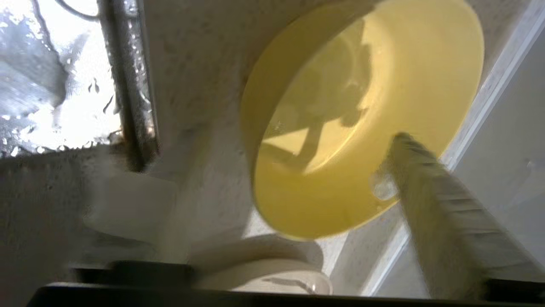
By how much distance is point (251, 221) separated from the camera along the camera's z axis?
0.607 ft

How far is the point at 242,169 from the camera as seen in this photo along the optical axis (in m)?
0.160

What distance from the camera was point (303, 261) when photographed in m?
0.220

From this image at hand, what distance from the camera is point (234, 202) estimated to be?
0.560ft

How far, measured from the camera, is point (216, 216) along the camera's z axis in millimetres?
172

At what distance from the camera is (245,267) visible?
0.629 ft
